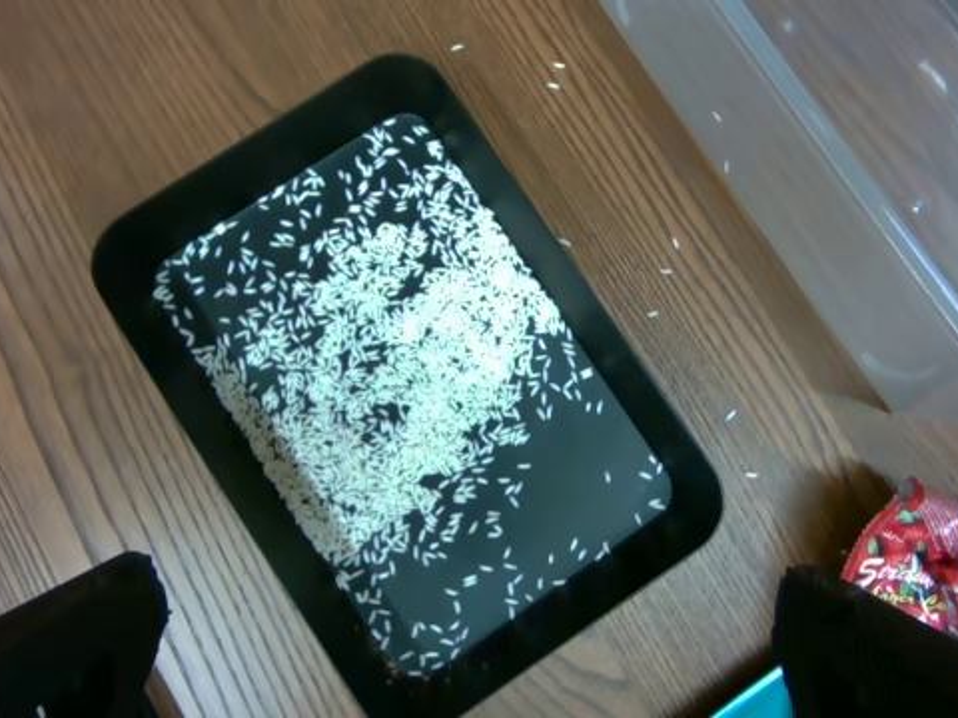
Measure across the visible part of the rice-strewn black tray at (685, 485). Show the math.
True span ≈ 27.8 cm
Opposite edges: (248, 137), (569, 640)
Apparent span = sqrt((569 - 248)^2 + (640 - 137)^2) = 597 px
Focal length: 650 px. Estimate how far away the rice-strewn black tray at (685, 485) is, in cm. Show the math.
Distance = focal length * true span / apparent span = 650 * 27.8 / 597 = 30.3 cm
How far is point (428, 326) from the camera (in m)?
0.329
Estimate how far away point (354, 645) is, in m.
0.307
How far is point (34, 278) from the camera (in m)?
0.331
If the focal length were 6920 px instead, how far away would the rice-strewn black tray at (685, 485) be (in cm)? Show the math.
Distance = focal length * true span / apparent span = 6920 * 27.8 / 597 = 322.2 cm
